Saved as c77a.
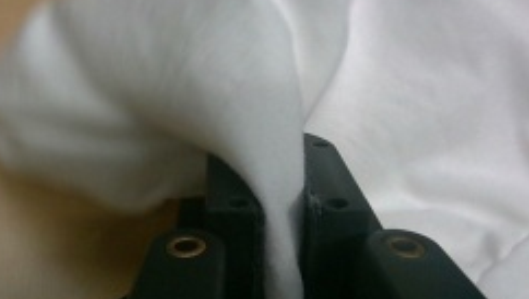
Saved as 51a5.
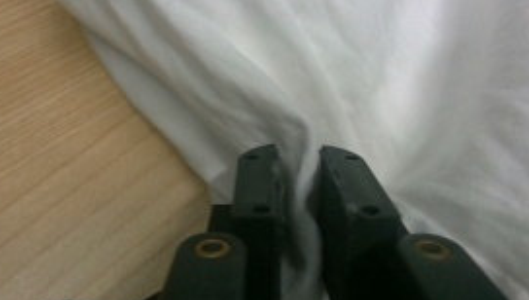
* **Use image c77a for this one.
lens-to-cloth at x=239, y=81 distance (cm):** 9.7
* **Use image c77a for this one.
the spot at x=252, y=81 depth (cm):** 9.8
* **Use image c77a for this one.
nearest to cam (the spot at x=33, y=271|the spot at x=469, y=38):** spot at x=33, y=271
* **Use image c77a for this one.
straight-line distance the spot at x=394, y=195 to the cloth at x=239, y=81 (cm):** 9.7
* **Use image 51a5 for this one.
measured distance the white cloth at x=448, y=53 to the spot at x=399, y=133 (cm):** 4.7
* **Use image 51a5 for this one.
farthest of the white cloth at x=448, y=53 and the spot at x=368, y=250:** white cloth at x=448, y=53
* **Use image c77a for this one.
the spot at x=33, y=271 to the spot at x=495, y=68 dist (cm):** 21.1
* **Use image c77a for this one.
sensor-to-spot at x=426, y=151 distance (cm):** 18.8
